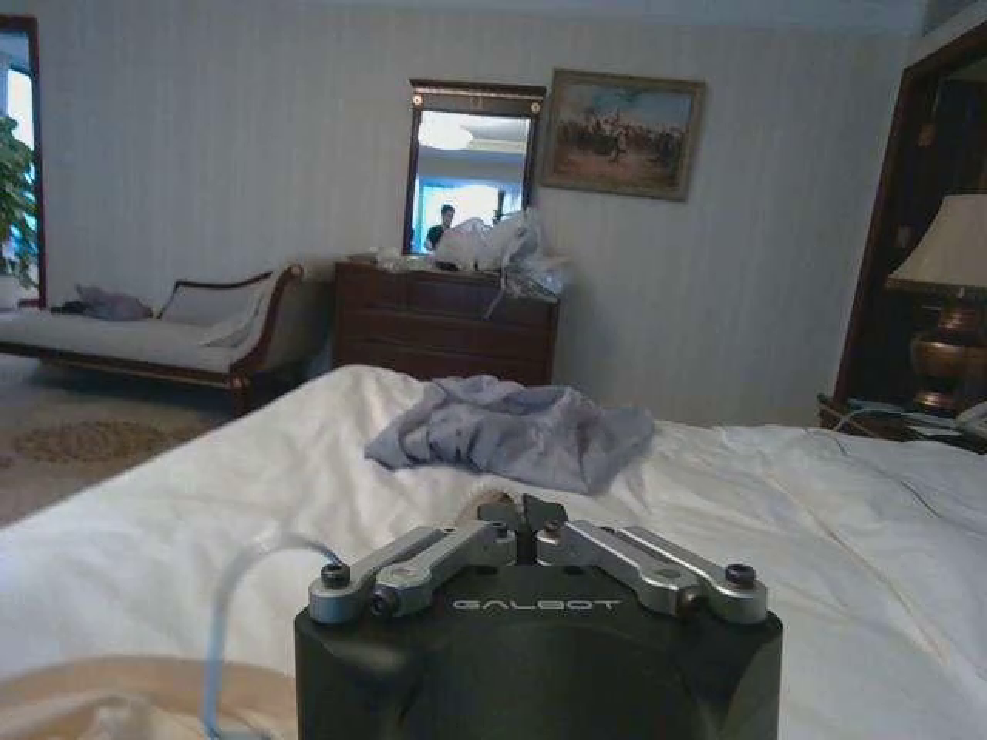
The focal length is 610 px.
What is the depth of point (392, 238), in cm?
355.4
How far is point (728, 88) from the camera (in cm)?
317.6
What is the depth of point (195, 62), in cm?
352.2
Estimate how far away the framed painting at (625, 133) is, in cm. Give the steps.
Actual size: about 78.2 cm
Endpoints: (550, 125), (694, 142)
Apparent size = sqrt((694 - 550)^2 + (142 - 125)^2) = 145 px
Distance = focal length * actual size / apparent size = 610 * 78.2 / 145 = 329.0 cm
